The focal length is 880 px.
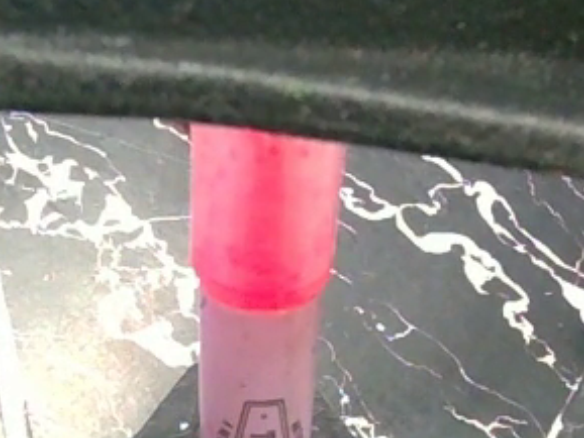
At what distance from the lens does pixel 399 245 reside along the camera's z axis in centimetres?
47.3

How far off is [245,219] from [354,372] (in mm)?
367

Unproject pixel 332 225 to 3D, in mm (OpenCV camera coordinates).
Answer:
(4, 1, 79)

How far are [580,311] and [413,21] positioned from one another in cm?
46.9

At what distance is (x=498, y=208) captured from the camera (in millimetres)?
505

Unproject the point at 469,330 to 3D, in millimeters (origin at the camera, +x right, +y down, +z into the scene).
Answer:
(94, 59, 462)

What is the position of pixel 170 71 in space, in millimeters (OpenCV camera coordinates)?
(-7, -8, 48)

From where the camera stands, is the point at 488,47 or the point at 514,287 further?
the point at 514,287

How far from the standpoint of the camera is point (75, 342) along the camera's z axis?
398mm

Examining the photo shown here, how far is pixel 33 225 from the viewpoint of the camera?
417 millimetres

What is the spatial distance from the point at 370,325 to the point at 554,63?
1.300ft

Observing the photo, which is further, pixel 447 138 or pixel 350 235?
pixel 350 235

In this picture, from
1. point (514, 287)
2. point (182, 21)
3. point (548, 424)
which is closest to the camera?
point (182, 21)

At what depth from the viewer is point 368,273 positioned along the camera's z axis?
46.0 cm

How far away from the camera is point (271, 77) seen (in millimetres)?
50

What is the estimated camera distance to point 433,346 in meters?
0.452

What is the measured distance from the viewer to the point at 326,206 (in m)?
0.077

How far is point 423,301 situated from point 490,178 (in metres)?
0.095

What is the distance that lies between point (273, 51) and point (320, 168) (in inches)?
1.00

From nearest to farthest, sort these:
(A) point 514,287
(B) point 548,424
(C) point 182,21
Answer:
(C) point 182,21 < (B) point 548,424 < (A) point 514,287

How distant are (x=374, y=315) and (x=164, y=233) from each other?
115mm

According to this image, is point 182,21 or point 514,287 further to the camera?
point 514,287

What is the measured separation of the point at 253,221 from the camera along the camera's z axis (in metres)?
0.075
